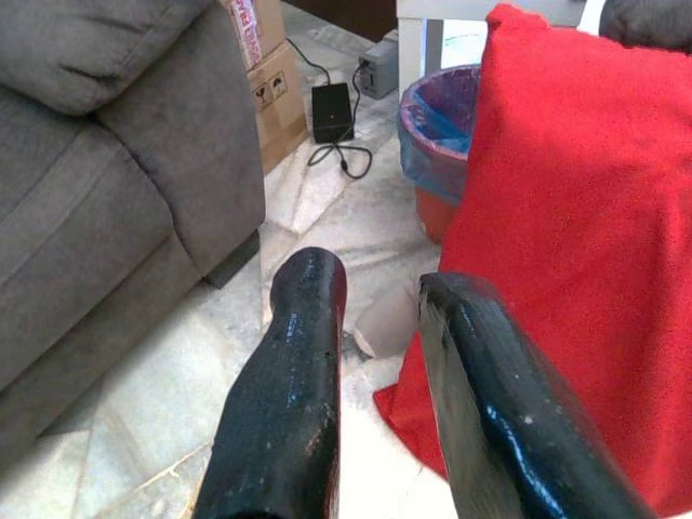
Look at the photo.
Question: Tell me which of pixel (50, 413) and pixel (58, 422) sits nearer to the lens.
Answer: pixel (50, 413)

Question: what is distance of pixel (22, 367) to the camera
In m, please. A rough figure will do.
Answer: 0.53m

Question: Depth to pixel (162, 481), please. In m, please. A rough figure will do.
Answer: 0.65m

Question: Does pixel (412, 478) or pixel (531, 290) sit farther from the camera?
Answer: pixel (412, 478)

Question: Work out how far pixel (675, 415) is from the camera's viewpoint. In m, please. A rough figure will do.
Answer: 0.36m

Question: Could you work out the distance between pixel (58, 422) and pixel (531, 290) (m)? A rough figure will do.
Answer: 0.75m

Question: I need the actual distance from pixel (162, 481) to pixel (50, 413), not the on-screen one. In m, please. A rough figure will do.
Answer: 0.19m

